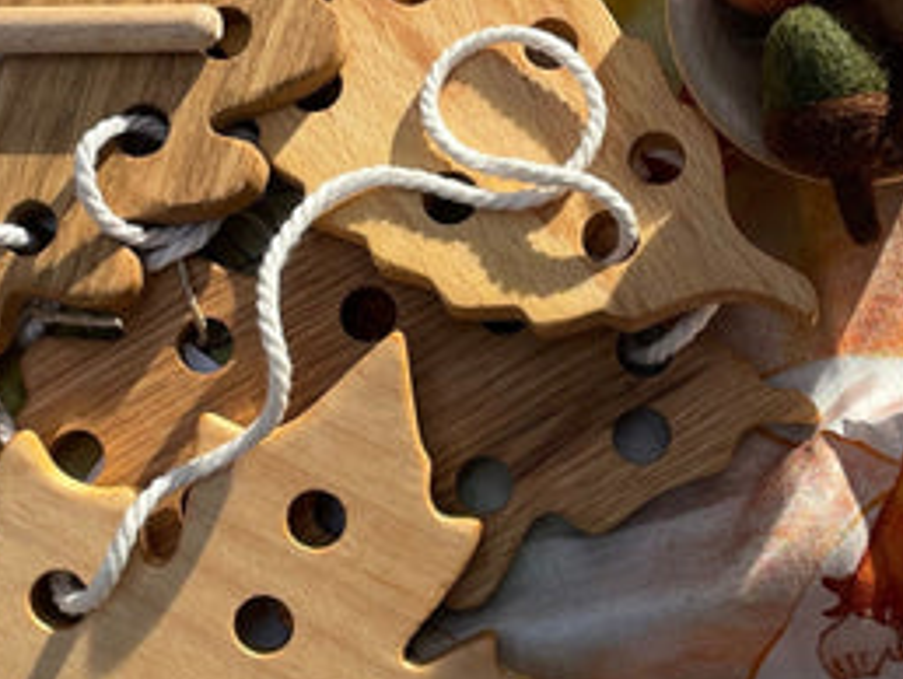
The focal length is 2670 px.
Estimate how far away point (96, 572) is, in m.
0.534
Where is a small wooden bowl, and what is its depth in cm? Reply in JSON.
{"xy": [726, 36], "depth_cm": 54.2}
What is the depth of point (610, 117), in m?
0.546
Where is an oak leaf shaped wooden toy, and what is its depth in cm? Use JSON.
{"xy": [463, 393], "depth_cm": 54.9}
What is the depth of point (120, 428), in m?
0.553
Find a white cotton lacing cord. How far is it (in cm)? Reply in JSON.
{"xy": [351, 187], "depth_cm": 53.6}
